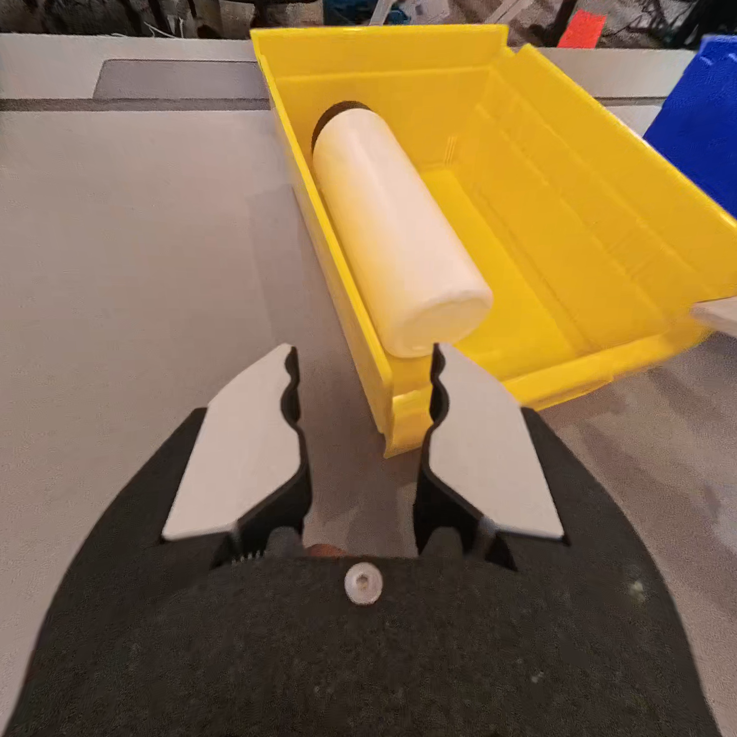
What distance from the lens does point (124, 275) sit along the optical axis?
239 millimetres

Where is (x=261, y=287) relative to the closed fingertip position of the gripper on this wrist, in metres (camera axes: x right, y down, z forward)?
(-0.084, -0.055, 0.103)

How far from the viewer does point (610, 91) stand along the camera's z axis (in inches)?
17.85

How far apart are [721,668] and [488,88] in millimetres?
436

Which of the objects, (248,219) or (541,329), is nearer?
(541,329)

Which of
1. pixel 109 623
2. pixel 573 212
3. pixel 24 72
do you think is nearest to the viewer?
pixel 109 623

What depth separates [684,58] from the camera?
1.743ft

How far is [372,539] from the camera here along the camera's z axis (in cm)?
17.5

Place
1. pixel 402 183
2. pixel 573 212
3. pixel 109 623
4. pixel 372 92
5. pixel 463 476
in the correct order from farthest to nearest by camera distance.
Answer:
pixel 372 92 > pixel 573 212 > pixel 402 183 > pixel 463 476 > pixel 109 623

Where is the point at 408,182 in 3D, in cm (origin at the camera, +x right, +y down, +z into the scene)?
(2.7, -12.5, 20.8)

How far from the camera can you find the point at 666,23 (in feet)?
8.210

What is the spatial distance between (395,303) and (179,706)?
6.58 inches

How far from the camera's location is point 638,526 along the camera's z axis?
190 mm

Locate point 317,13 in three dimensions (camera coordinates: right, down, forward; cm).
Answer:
(-34.5, -239.2, 208.4)

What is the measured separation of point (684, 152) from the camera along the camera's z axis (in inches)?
12.51

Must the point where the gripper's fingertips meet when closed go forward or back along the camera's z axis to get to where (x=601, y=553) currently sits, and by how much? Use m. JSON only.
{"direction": "back", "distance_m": 0.087}

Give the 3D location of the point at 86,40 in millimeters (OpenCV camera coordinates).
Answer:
(-358, -417, 394)

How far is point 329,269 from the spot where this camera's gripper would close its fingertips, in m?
0.054

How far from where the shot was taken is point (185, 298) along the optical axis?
0.235 metres

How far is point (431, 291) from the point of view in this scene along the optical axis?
0.170m

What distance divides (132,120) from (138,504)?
17.44 inches

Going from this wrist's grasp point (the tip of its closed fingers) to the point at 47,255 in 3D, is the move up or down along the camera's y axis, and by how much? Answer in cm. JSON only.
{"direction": "up", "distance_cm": 7.9}

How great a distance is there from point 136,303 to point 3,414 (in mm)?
100

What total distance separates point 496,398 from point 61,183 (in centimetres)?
40.5

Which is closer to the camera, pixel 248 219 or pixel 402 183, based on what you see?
pixel 402 183

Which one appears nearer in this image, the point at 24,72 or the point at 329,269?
the point at 329,269

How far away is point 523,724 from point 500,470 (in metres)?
0.041
